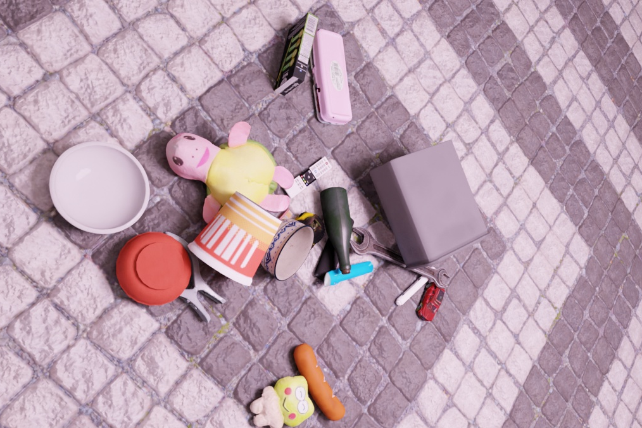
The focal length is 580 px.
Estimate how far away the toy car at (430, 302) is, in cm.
128.9
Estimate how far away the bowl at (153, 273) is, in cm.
94.2
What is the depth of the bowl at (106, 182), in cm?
93.2
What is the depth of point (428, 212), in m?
1.159
